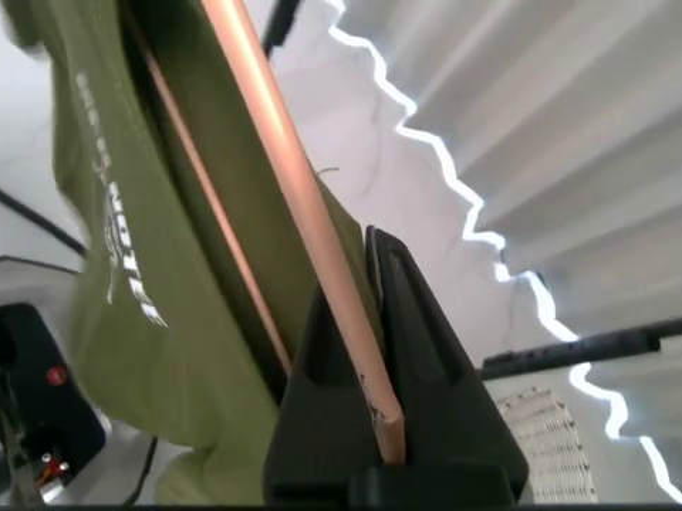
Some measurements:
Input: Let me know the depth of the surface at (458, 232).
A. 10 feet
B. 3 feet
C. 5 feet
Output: C
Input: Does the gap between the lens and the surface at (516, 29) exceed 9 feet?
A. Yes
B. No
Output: B
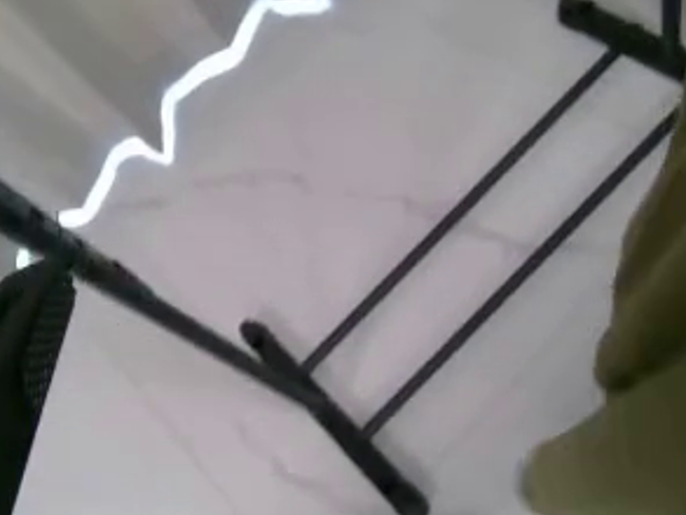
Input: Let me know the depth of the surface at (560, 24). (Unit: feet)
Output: 4 feet
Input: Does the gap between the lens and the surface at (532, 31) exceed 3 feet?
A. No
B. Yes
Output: B
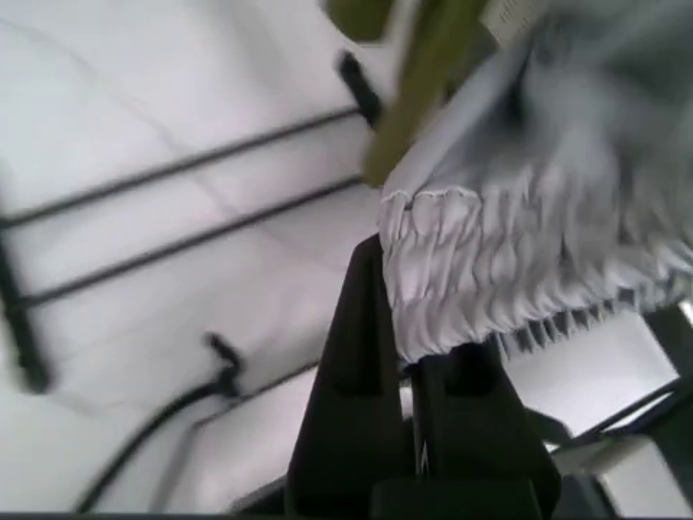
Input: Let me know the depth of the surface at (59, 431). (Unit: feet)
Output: 2 feet
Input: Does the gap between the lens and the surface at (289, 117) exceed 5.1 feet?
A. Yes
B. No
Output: B
